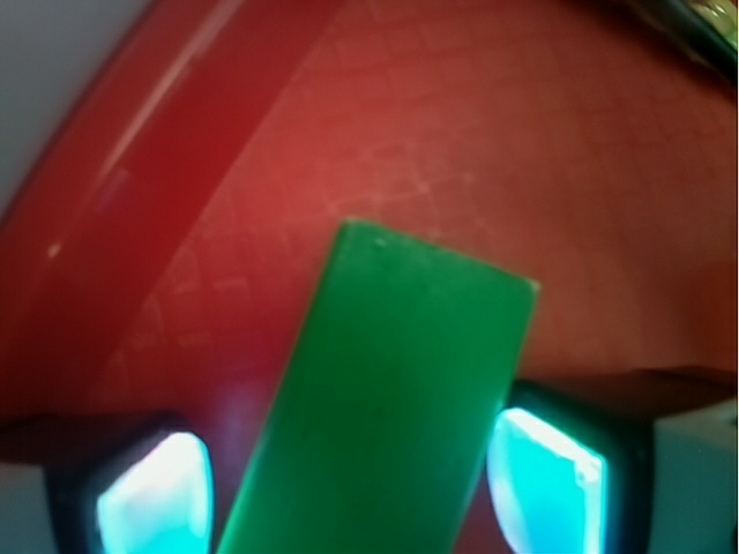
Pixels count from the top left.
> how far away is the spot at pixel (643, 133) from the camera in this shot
Roughly 96 millimeters.
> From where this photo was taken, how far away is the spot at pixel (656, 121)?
Roughly 97 millimeters.
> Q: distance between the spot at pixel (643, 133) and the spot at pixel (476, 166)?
Roughly 52 millimeters.
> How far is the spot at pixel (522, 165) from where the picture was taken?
Roughly 89 millimeters.
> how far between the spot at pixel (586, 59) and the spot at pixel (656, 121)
Roughly 26 millimeters.
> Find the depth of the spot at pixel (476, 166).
Roughly 89 millimeters.
